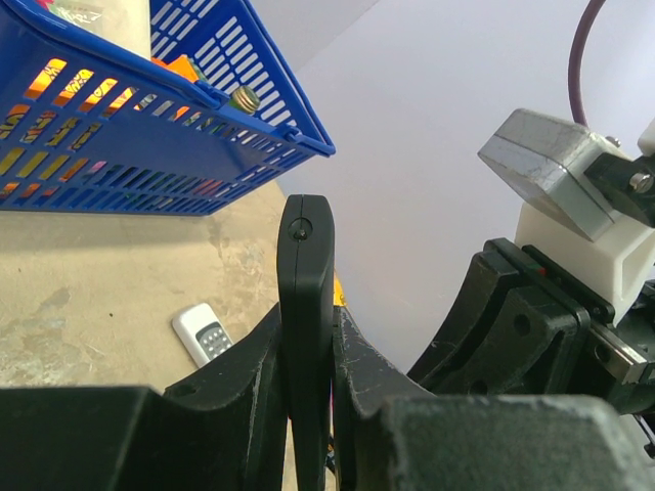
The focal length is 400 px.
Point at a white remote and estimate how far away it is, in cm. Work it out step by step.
Position in the image: (199, 327)
Edges: (183, 344), (219, 321)
Size in pixels = sqrt((219 - 183)^2 + (344 - 321)^2) = 43 px
Real size ≈ 4.9 cm
Distance = focal length * real size / size in pixels = 400 * 4.9 / 43 = 45.6 cm
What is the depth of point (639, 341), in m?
0.145
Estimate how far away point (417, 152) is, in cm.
79.0
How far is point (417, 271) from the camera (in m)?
0.801
